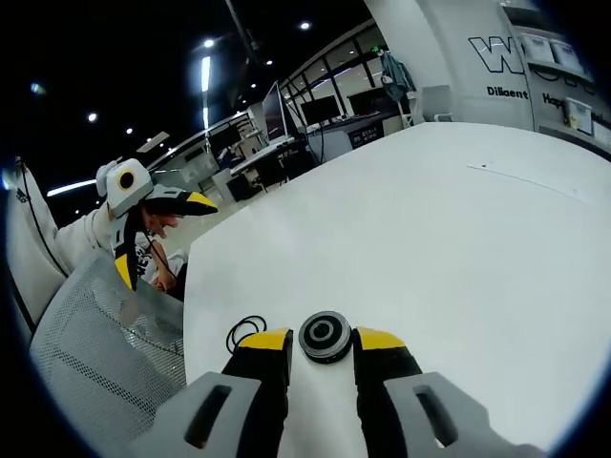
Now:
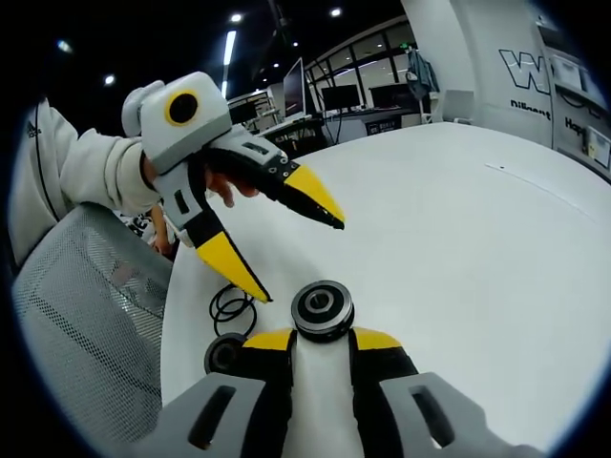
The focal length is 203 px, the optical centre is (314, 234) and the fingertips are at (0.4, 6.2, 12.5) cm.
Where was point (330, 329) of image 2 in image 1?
[332, 352]
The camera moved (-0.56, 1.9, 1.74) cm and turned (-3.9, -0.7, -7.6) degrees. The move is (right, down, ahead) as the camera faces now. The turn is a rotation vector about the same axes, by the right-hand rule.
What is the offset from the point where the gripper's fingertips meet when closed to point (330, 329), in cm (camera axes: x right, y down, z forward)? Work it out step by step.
Match in image 1: (332, 352)
Lens distortion: too large to triangulate
Depth: about 11.3 cm
Right of the camera: about 1.0 cm
Down from the camera: about 5.8 cm
From the fingertips = (right, down, depth) - fingertips = (1.0, 5.8, 11.3) - (0.4, 6.2, 12.5) = (0.6, -0.4, -1.2) cm
Between the fingers? yes
